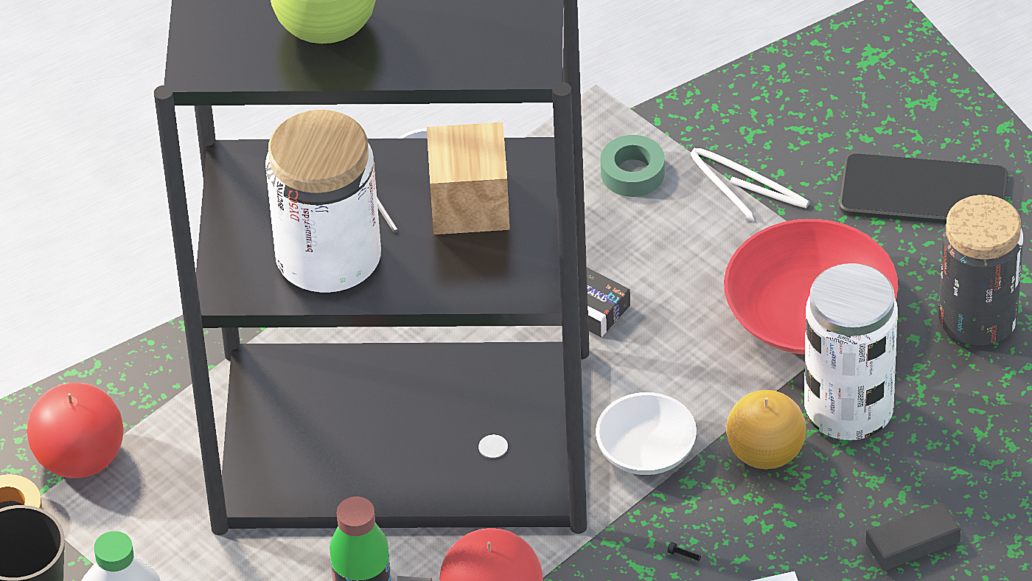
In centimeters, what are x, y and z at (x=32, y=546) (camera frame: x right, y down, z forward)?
(-39.5, 20.9, 393.2)

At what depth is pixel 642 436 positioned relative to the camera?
4047 mm

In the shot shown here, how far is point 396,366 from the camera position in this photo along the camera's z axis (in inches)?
161.11

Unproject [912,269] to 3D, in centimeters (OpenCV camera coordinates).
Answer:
(34.3, -1.8, 416.4)

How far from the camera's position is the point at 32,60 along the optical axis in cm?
551.8

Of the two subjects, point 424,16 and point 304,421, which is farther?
point 304,421

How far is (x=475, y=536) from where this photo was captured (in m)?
3.897

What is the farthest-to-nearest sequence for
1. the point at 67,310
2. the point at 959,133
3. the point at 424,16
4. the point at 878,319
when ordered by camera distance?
the point at 67,310 → the point at 959,133 → the point at 878,319 → the point at 424,16

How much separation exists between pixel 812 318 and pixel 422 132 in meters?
0.424

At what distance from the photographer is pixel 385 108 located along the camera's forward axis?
5.451 metres

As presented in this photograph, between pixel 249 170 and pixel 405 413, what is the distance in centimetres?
28.5

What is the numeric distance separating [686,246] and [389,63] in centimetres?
63.9

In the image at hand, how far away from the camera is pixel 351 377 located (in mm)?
4085

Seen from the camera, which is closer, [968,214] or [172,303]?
[968,214]

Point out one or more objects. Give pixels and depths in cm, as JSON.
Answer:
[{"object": "bottle", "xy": [359, 544], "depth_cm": 383.0}]

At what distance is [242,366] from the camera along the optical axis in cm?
409.7

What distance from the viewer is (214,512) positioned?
3975 millimetres
